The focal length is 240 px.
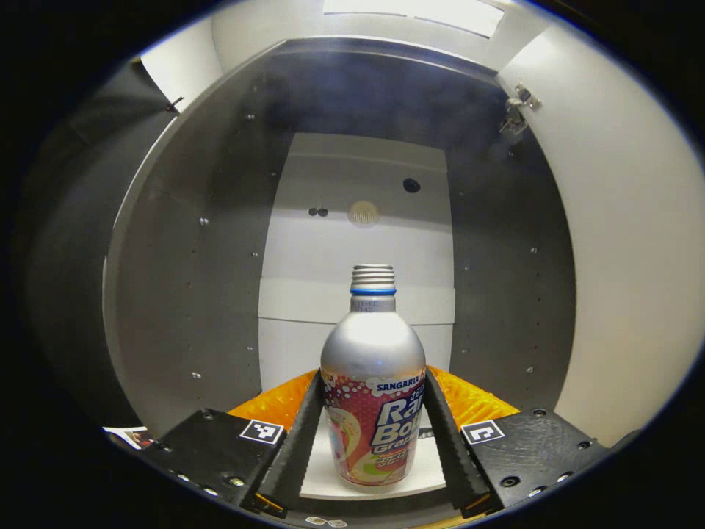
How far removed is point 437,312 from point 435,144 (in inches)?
16.26

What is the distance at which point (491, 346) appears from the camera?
26.0 cm

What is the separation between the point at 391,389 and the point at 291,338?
0.963 feet

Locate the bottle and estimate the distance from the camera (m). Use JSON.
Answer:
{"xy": [373, 383], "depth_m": 0.098}

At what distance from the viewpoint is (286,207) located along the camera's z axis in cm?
40.7

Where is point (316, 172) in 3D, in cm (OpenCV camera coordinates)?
(-7.5, -20.7, 43.2)

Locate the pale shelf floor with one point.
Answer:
(313, 478)

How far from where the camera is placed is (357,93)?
0.297 metres

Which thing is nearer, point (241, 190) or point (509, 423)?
point (509, 423)

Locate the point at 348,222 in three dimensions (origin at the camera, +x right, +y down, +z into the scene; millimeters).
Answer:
(-8, -85, 410)

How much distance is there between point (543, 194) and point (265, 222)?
0.402 meters

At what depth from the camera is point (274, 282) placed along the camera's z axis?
0.374 meters

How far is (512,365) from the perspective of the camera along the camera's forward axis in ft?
0.688

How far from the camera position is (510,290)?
0.789ft

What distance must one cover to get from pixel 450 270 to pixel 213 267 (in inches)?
14.76

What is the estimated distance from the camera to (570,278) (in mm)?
143

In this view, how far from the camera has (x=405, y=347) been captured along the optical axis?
10.7 cm

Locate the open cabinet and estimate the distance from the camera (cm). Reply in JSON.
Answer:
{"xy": [190, 278], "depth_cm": 17.4}

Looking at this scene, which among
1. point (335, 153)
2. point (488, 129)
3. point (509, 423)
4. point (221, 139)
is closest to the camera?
point (509, 423)

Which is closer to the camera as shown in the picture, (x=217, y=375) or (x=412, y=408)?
(x=412, y=408)
